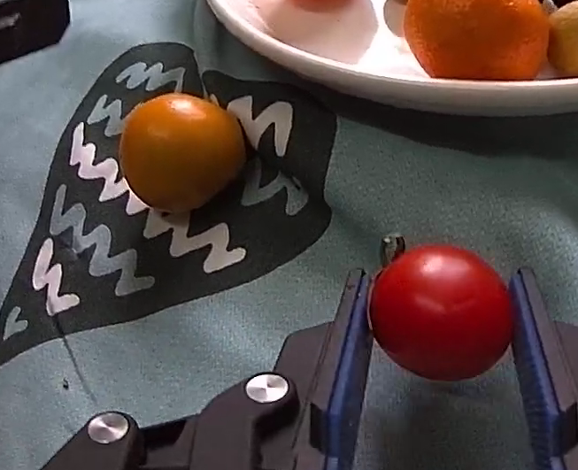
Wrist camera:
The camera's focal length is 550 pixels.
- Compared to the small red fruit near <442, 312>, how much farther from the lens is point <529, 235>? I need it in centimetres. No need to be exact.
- 2 cm.
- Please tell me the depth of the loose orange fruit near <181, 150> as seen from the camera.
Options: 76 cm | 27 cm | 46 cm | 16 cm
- 16 cm
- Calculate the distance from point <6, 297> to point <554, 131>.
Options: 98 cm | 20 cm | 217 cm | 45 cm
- 20 cm
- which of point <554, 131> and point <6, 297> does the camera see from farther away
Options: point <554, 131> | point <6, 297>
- point <6, 297>
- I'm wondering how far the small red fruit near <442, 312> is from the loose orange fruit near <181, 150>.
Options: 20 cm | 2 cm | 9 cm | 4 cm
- 9 cm
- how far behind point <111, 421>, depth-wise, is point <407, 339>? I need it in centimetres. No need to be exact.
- 3 cm.
